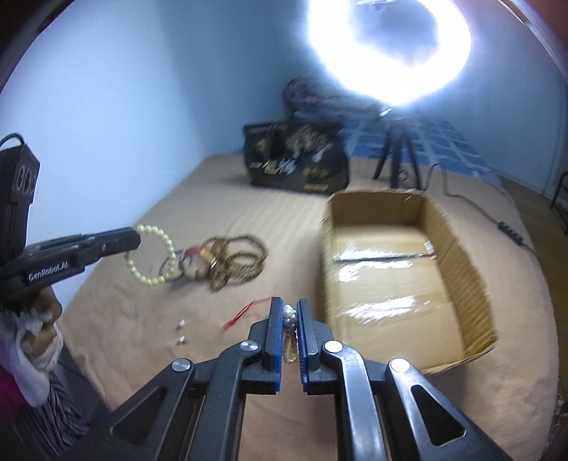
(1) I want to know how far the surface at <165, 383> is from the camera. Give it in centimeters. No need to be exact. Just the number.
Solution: 5
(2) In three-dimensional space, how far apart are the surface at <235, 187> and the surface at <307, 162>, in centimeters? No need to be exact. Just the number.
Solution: 20
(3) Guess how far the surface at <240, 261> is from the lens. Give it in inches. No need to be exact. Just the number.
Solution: 13
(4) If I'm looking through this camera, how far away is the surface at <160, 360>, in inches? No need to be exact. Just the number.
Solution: 9
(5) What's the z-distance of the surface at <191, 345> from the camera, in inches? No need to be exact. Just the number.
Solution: 10
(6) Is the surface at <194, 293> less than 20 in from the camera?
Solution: yes
